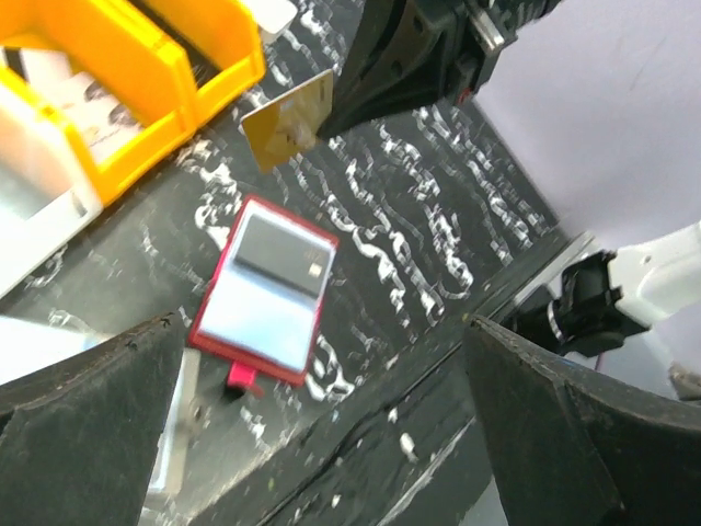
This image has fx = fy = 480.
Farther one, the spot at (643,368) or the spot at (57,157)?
The spot at (643,368)
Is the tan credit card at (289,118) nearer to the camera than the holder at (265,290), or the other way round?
The tan credit card
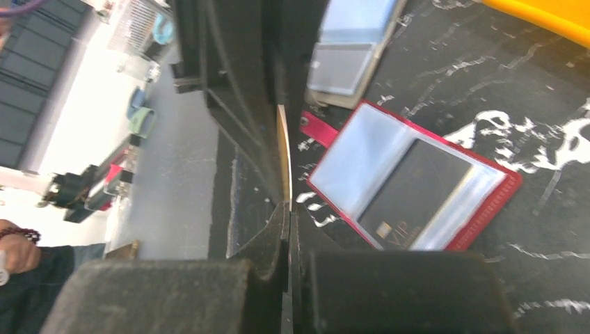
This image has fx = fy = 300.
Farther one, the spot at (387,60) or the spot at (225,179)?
The spot at (225,179)
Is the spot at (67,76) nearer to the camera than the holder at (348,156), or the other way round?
The holder at (348,156)
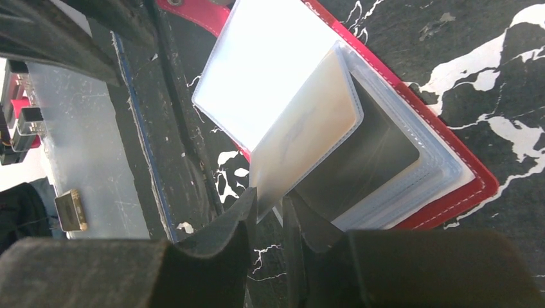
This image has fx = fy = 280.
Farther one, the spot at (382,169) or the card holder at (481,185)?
The spot at (382,169)
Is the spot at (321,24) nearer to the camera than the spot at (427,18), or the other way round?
The spot at (427,18)
